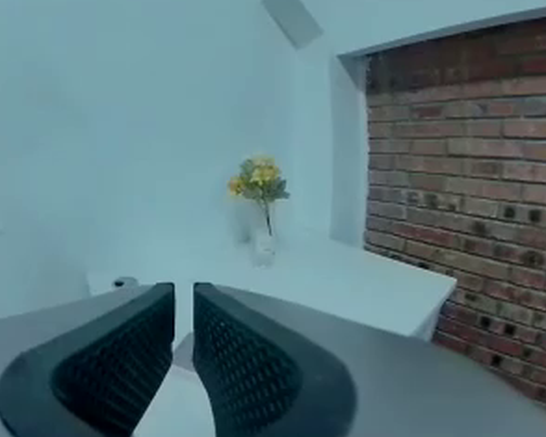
Question: Pixel column 346, row 54 or pixel column 38, row 292, farther from camera?
Answer: pixel column 346, row 54

Question: Pixel column 342, row 47 or pixel column 340, row 227, farther from camera?
Answer: pixel column 340, row 227

Question: Pixel column 246, row 181 or pixel column 415, row 322, farther from camera?
Answer: pixel column 246, row 181

Question: What distance separates pixel column 62, row 198 from the camera? (Unit: mm) Number only.
Answer: 589

Question: Estimate, in the real 3D scene, the distance from pixel column 340, row 227 to pixel column 38, row 292. (Unit: mm) Number only.
Answer: 1028

Question: Measure the straight-line distance from pixel column 342, row 47 to pixel column 415, row 322. (Unit: mm) Number only.
Answer: 846

